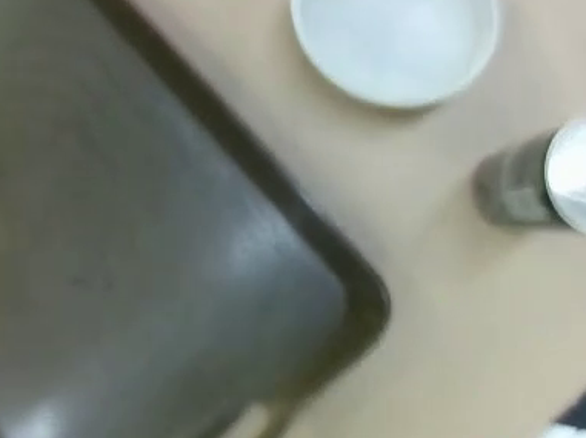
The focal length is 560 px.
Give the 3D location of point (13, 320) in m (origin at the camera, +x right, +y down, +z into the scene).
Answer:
(-0.173, 0.061, 0.312)

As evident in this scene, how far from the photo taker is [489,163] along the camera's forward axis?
0.319 metres

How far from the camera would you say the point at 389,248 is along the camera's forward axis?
0.338 meters

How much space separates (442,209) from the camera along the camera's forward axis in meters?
0.343

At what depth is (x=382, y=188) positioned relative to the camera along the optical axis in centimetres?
33.9

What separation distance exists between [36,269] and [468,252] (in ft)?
0.882

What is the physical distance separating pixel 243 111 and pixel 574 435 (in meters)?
0.451

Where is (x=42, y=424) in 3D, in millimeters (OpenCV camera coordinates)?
(-159, 129, 312)

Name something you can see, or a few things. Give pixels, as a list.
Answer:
- Pepsi can [560, 183]

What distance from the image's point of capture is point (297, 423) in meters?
0.328

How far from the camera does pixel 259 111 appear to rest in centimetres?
33.2

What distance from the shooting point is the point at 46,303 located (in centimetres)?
31.2

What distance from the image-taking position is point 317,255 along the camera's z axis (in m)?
0.329

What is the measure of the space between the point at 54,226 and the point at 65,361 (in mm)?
83

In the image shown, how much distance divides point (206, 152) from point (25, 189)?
11.3 cm
